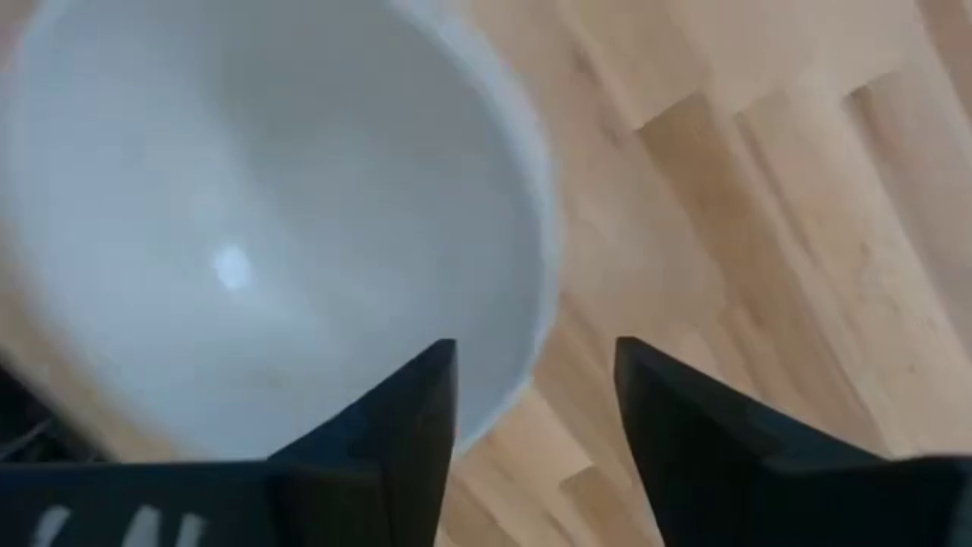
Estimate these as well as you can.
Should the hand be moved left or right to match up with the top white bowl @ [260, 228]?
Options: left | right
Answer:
left
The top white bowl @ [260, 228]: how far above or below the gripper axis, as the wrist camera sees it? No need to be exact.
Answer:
Up by 0.01 meters
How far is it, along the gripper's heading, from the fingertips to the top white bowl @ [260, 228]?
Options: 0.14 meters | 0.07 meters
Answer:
0.07 meters
